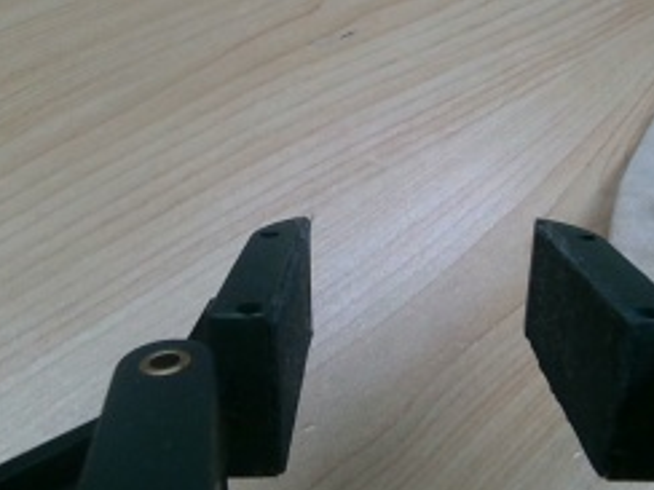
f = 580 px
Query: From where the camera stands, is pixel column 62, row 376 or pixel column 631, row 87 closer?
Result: pixel column 62, row 376
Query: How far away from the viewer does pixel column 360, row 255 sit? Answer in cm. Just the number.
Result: 16.4
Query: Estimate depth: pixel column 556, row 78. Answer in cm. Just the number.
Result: 20.8
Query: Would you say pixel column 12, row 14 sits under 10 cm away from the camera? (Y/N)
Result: N.
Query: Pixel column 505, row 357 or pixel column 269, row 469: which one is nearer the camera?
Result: pixel column 269, row 469
